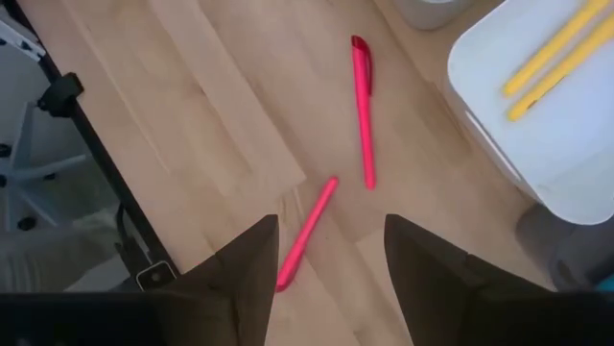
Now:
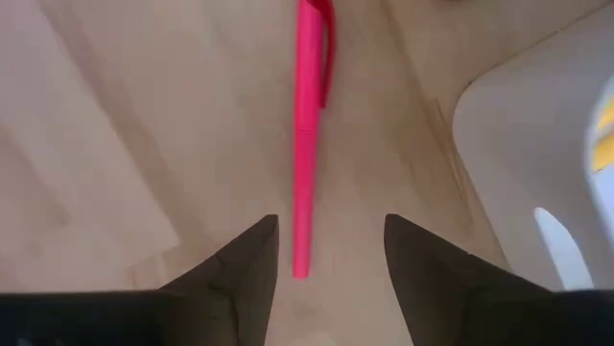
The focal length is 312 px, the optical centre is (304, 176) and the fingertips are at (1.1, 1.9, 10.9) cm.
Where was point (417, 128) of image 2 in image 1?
[424, 98]
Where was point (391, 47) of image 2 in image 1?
[402, 58]
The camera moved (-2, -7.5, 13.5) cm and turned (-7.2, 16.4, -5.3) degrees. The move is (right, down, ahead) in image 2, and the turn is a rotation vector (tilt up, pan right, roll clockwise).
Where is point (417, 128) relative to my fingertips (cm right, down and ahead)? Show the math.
Match in image 1: (424, 98)
Lens distortion: small
Corrected for the turn = (424, 98) rotated by (7.2, -16.4, 5.3) degrees = (340, 69)
Shift in x = 340 − 417 = -77 px
Pixels from centre = 340 − 304 = 36 px
Depth = (focal length × move right − pixels from centre × move ahead) / shift = (312 × (-2) − 36 × 13.5) / (-77) = (-624 − 486) / (-77) = -1110 / (-77) = 14.4 cm
Right of the camera = (x − centre x) × depth / focal length = (417 − 304) × 14.4 / 312 = 5.2 cm
Down from the camera = (y − centre y) × depth / focal length = (128 − 176) × 14.4 / 312 = -2.2 cm
From the fingertips = (right, down, depth) − fingertips = (5.2, -2.2, 14.4) − (1.1, 1.9, 10.9) = (4.1, -4.1, 3.5) cm
Would the fingertips close on that exact spot? no
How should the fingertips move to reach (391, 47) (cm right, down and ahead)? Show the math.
Match in image 1: (402, 58)
Lens distortion: small
Corrected for the turn = (402, 58) rotated by (7.2, -16.4, 5.3) degrees = (324, 24)
Shift in x = 324 − 391 = -67 px
Pixels from centre = 324 − 304 = 20 px
Depth = (focal length × move right − pixels from centre × move ahead) / shift = (312 × (-2) − 20 × 13.5) / (-67) = (-624 − 270) / (-67) = -894 / (-67) = 13.3 cm
Right of the camera = (x − centre x) × depth / focal length = (391 − 304) × 13.3 / 312 = 3.7 cm
Down from the camera = (y − centre y) × depth / focal length = (47 − 176) × 13.3 / 312 = -5.5 cm
From the fingertips = (right, down, depth) − fingertips = (3.7, -5.5, 13.3) − (1.1, 1.9, 10.9) = (2.6, -7.4, 2.4) cm
Would the fingertips close on that exact spot? no
